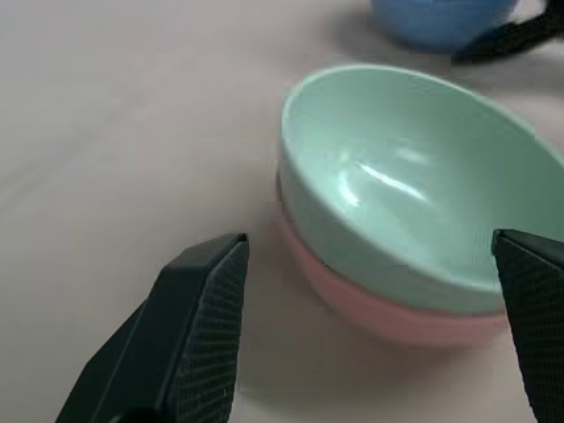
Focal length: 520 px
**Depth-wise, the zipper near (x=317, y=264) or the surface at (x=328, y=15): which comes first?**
No zipper in view, so I can't say.

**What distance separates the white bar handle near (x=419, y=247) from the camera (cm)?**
I can't answer that: there isn't a white bar handle in the photo.

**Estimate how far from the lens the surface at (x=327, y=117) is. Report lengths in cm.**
It's roughly 25.3 cm from the lens.

